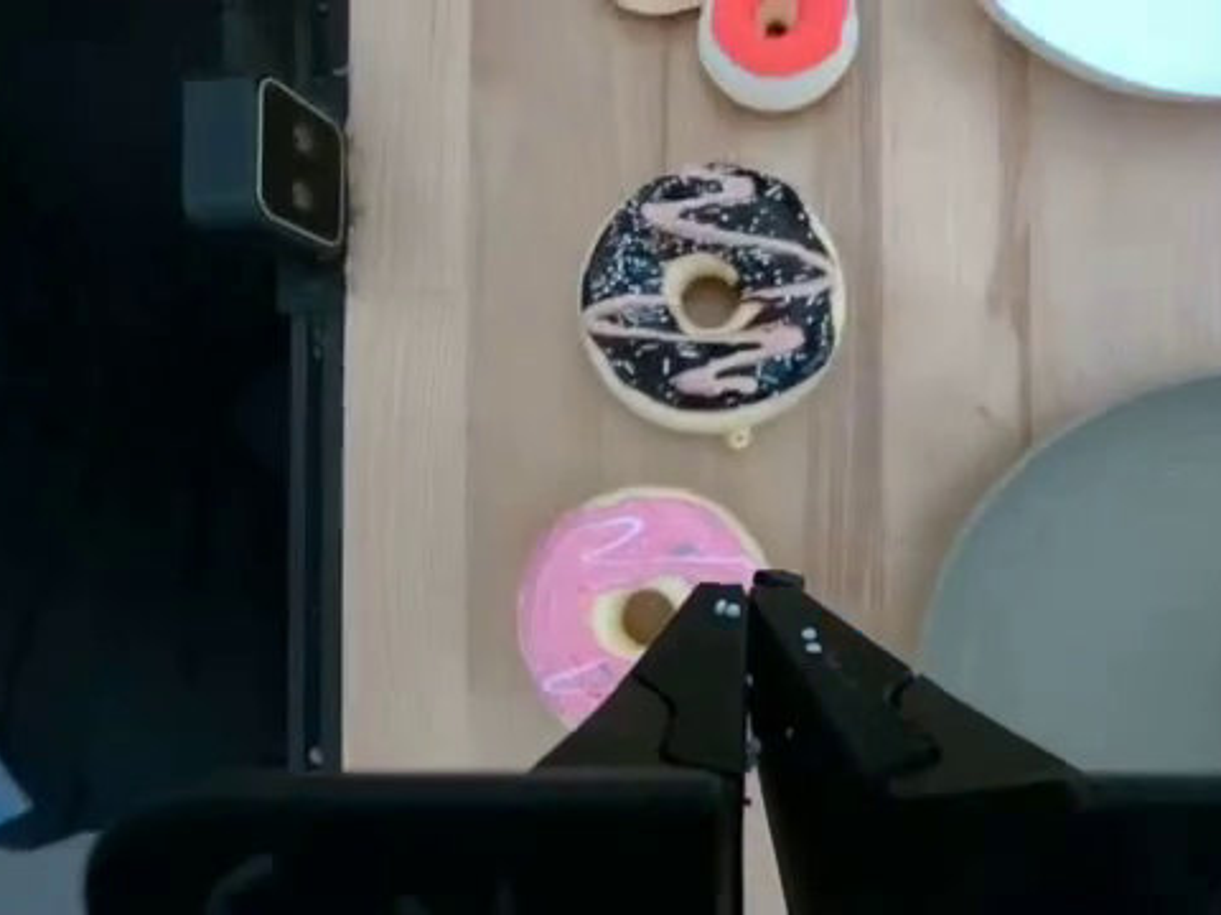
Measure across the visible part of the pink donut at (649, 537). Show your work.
Physical span ≈ 7.4 cm
Edges: (525, 657), (712, 504)
Span in the image = √((712 − 525)² + (657 − 504)²) = 242 px
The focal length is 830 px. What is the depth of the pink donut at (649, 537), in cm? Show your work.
Depth = focal length × physical span / span in the image = 830 × 7.4 / 242 = 25.4 cm
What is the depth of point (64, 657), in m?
0.48
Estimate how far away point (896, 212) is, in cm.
26.9
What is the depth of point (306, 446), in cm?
28.3
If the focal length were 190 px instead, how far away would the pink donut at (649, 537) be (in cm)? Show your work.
Depth = focal length × physical span / span in the image = 190 × 7.4 / 242 = 5.8 cm
